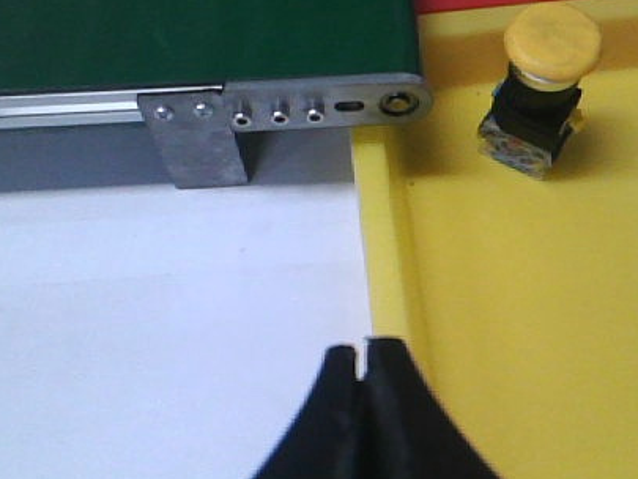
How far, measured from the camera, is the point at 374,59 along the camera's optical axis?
0.299 metres

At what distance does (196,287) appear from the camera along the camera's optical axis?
0.338m

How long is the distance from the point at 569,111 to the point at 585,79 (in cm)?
6.8

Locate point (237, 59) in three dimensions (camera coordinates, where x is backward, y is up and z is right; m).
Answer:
(-0.303, 0.071, -0.032)

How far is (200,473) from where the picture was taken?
303 millimetres

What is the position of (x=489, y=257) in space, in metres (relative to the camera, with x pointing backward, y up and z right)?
(-0.333, -0.008, 0.073)

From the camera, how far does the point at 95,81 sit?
302mm

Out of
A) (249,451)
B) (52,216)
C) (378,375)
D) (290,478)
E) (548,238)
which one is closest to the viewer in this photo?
(290,478)

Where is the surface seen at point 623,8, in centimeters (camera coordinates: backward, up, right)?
(-35.2, 10.8, 14.2)

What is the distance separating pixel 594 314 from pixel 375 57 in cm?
13.8

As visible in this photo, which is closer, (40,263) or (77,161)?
(40,263)

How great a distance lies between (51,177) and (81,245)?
4.0 cm

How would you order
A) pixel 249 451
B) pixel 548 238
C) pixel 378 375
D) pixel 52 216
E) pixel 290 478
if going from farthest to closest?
pixel 52 216, pixel 548 238, pixel 249 451, pixel 378 375, pixel 290 478

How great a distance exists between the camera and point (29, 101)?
30.4cm

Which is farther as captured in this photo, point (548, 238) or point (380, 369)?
point (548, 238)

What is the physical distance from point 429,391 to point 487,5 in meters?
0.306

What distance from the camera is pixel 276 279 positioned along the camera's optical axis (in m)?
0.337

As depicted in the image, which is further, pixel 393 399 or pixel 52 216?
pixel 52 216

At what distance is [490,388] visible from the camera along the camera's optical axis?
1.008 ft

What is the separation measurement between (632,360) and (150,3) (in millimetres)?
242

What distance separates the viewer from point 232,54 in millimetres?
304

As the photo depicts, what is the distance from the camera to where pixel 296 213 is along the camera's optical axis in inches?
13.82

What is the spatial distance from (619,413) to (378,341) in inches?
8.72
